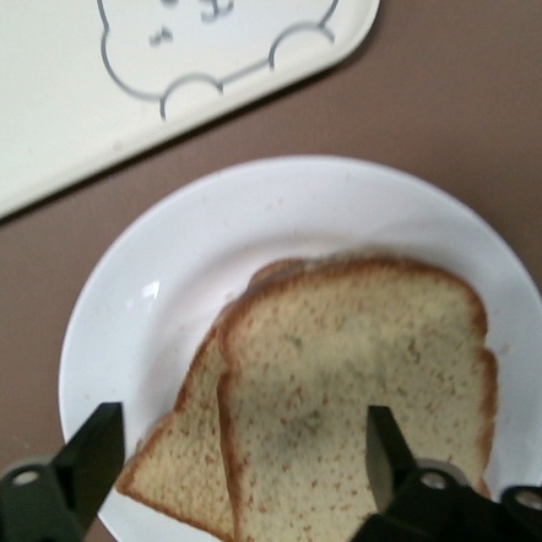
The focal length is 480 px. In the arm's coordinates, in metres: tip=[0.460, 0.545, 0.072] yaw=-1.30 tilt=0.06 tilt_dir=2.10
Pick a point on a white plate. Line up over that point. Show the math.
White plate: pixel (188, 254)
Spot straight below the gripper: (254, 397)
Error right in the picture ≈ -0.031 m
Error up in the picture ≈ 0.051 m
Picture right, in the arm's axes = (cos(yaw), sin(yaw)) = (cos(-1.30), sin(-1.30)) = (0.267, -0.964)
Picture up, in the arm's axes = (-sin(yaw), cos(yaw)) = (0.964, 0.267)
Move = error right × picture right + error up × picture up = -0.031 × (0.267, -0.964) + 0.051 × (0.964, 0.267) = (0.041, 0.044) m
Goal = tip + move = (0.460, 0.545) + (0.041, 0.044) = (0.501, 0.589) m
Length of the move = √(0.041² + 0.044²) = 0.060 m
Lined up before moving (within 0.02 m)? 0.060 ≥ 0.02, so no
